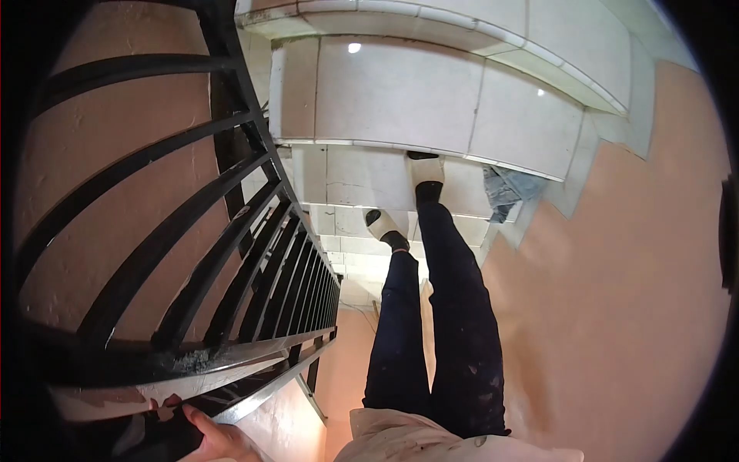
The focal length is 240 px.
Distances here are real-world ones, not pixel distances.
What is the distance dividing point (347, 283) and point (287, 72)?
97.37 inches

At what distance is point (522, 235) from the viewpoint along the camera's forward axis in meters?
0.83

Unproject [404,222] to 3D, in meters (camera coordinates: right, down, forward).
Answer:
(0.137, -0.056, 1.136)

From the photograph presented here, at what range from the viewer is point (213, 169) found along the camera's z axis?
1.080ft

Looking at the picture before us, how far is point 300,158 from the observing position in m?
0.76

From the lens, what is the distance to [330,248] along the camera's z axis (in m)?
1.49

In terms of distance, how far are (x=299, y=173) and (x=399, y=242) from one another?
1.874 feet

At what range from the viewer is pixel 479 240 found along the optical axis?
1.19 m

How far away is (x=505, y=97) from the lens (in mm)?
468

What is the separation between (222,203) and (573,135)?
3.082 feet

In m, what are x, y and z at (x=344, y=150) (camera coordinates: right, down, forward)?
(-0.106, -0.280, 0.757)

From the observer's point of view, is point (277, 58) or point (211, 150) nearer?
point (211, 150)

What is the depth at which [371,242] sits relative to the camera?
1414 millimetres

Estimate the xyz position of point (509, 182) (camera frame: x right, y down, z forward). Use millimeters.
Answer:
(479, -187, 740)

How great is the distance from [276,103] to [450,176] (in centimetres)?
60.0

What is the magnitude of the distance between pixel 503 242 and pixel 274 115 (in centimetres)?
103.6

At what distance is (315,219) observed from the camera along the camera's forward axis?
1.12 meters

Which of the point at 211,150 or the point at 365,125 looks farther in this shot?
the point at 365,125

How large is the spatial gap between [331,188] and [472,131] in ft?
1.69

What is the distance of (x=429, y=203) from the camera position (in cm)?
67.4
